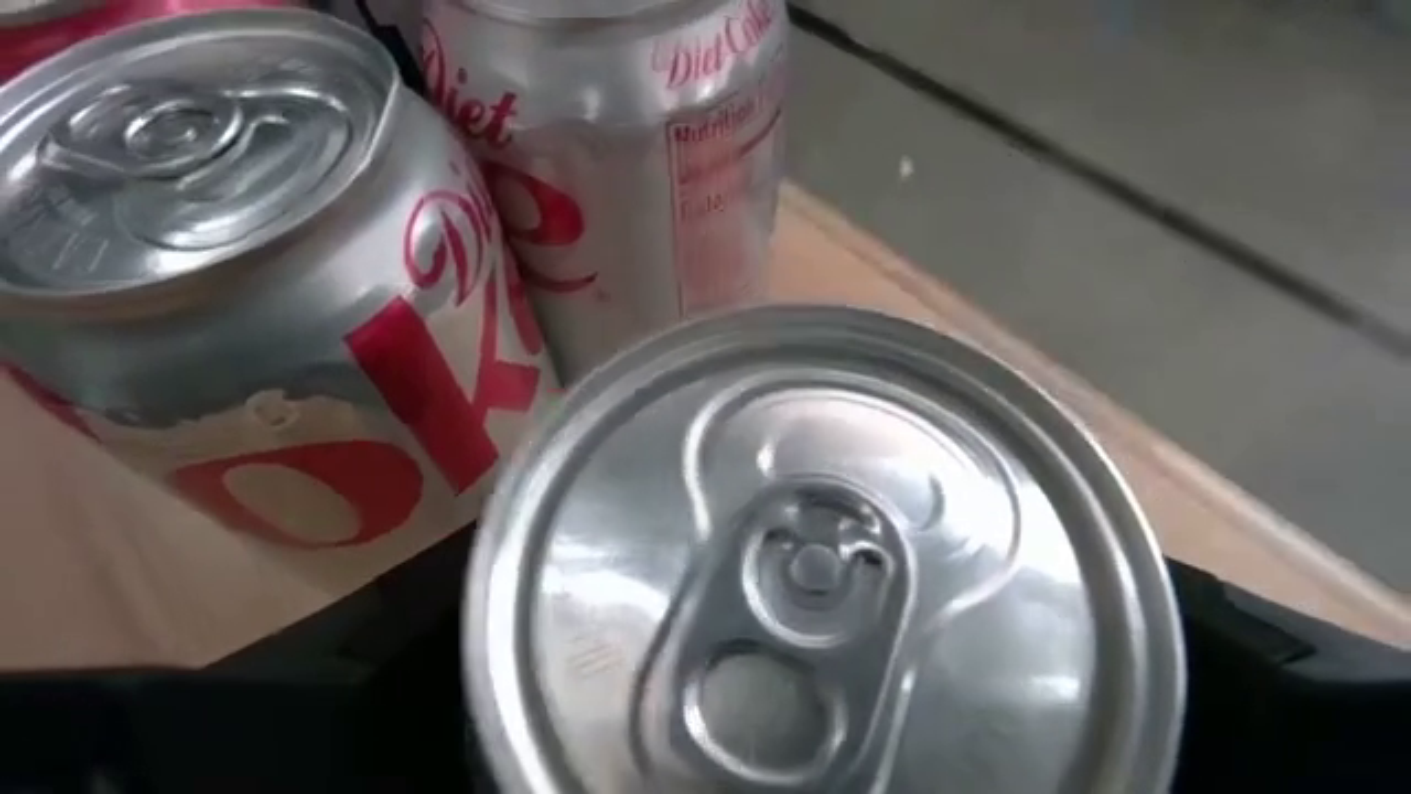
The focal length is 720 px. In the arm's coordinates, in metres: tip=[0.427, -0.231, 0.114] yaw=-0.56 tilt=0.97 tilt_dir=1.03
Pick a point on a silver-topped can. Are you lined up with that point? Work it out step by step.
Silver-topped can: pixel (267, 320)
Spot straight below the gripper: (788, 519)
Gap right in the picture ≈ -0.060 m
Gap up in the picture ≈ 0.005 m
Picture right, in the arm's axes = (cos(yaw), sin(yaw)) = (cos(-0.56), sin(-0.56)) = (0.847, -0.531)
Picture up, in the arm's axes = (-sin(yaw), cos(yaw)) = (0.531, 0.847)
Move = gap right × picture right + gap up × picture up = -0.060 × (0.847, -0.531) + 0.005 × (0.531, 0.847) = (-0.048, 0.036) m
New position = tip + move = (0.427, -0.231) + (-0.048, 0.036) = (0.379, -0.195) m
Distance to move = √((-0.048)² + 0.036²) = 0.060 m
Lined up (within 0.02 m)? 0.060 ≥ 0.02, so no
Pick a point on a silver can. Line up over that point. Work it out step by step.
Silver can: pixel (821, 592)
Spot straight below the gripper: (788, 519)
Gap right in the picture ≈ 0.000 m
Gap up in the picture ≈ -0.026 m
Picture right, in the arm's axes = (cos(yaw), sin(yaw)) = (cos(-0.56), sin(-0.56)) = (0.847, -0.531)
Picture up, in the arm's axes = (-sin(yaw), cos(yaw)) = (0.531, 0.847)
Move = gap right × picture right + gap up × picture up = 0.000 × (0.847, -0.531) + (-0.026) × (0.531, 0.847) = (-0.014, -0.022) m
New position = tip + move = (0.427, -0.231) + (-0.014, -0.022) = (0.413, -0.253) m
Distance to move = √((-0.014)² + (-0.022)²) = 0.026 m
Already lined up (within 0.02 m)? 0.026 ≥ 0.02, so no
